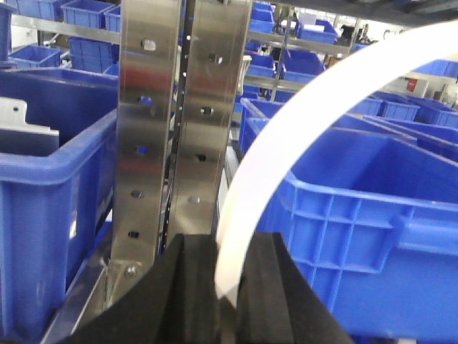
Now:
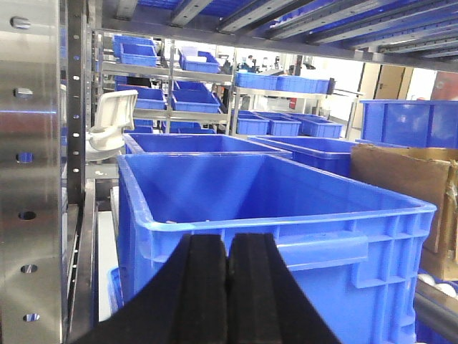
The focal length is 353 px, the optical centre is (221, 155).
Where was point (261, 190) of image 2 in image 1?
[377, 172]
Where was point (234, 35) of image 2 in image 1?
[369, 7]
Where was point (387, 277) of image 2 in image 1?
out of view
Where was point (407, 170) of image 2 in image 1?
out of view
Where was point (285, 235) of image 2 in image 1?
[419, 216]
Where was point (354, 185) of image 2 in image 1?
out of view
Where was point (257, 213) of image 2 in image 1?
hidden
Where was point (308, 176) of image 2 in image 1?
[436, 166]
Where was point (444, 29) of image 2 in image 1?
out of view
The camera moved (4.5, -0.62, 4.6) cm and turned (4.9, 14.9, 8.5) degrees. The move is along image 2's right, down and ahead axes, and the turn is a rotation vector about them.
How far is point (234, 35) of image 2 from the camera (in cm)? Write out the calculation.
In image 1: (369, 7)
Lens distortion: small
With the camera's turn undone = (369, 7) rotated by (-4.9, -14.9, -8.5) degrees = (248, 37)
Disparity in x = 248 - 234 = 14 px
Pixels from centre = 248 - 221 = 27 px
Depth = (focal length * move right - pixels from centre * move ahead) / disparity = (353 * 4.5 - 27 * 4.6) / 14 = (1588.5 - 124.2) / 14 = 1464.3 / 14 = 104.6 cm
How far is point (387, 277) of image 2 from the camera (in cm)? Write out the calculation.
In image 1: out of view, so can't triangulate
Estimated depth ≈ 37.9 cm
